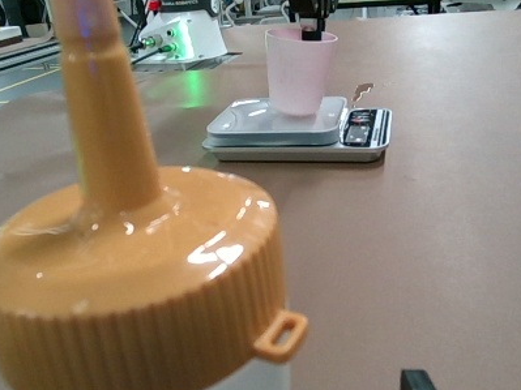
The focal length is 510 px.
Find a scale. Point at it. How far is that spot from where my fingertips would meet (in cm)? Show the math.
Where the fingertips would meet: pixel (257, 379), depth ≈ 16.4 cm
Scale: pixel (251, 131), depth ≈ 53.5 cm
Ahead = object depth - fingertip depth = 53.5 - 16.4 = 37.1 cm
Right of the fingertips ≈ -3.0 cm
Down from the fingertips ≈ -12.8 cm
Total distance = √(ahead² + right² + down²) = √(37.1² + (-3.0)² + (-12.8)²) = 39.4 cm
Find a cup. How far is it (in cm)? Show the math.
Pixel: (297, 63)
Edge pixels: (289, 113), (301, 39)
Apparent size = √((301 - 289)² + (113 - 39)²) = 75 px
Actual size ≈ 8.5 cm
Depth = focal length × actual size / apparent size = 510 × 8.5 / 75 = 57.8 cm
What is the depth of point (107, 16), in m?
0.073
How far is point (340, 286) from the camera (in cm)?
33.4
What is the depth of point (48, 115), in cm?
79.5
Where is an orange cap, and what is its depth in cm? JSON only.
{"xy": [128, 290], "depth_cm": 6.9}
